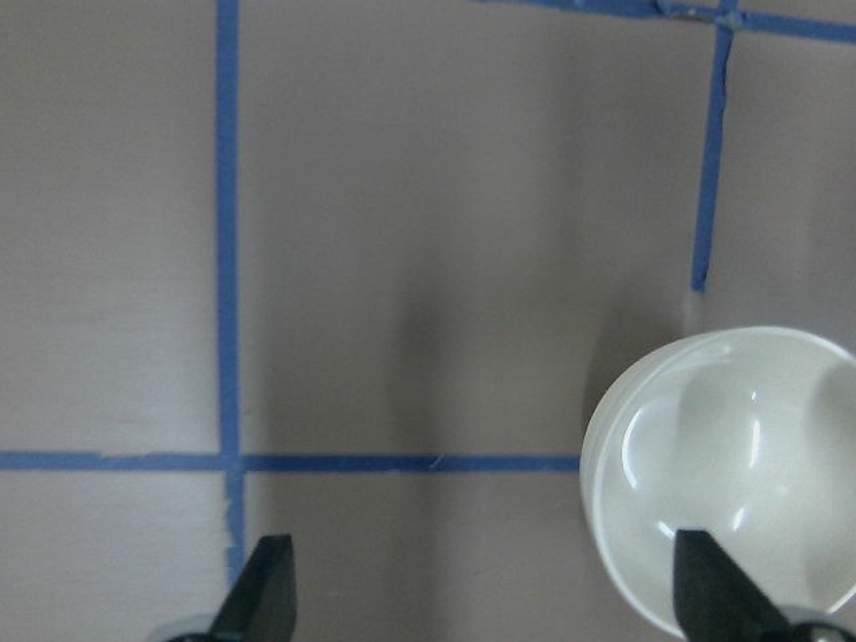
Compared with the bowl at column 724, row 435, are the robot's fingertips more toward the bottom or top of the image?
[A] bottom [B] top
A
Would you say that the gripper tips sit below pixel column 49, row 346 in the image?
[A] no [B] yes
B
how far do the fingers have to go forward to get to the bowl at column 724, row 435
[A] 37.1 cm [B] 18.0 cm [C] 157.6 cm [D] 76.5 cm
B
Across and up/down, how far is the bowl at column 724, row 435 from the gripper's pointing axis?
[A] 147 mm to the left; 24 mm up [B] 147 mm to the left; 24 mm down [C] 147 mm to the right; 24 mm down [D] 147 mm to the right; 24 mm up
C
